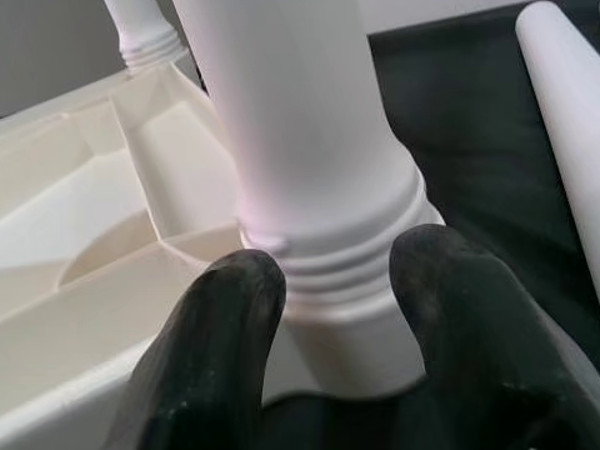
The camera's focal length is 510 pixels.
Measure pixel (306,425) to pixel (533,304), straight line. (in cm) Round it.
9 centimetres.

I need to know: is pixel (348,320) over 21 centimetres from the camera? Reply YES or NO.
NO.

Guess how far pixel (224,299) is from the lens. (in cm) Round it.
7 centimetres.

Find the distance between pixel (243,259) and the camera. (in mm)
89 millimetres.

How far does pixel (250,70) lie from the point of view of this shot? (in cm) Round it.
10 centimetres.

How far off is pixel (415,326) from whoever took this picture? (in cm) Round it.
9 centimetres.

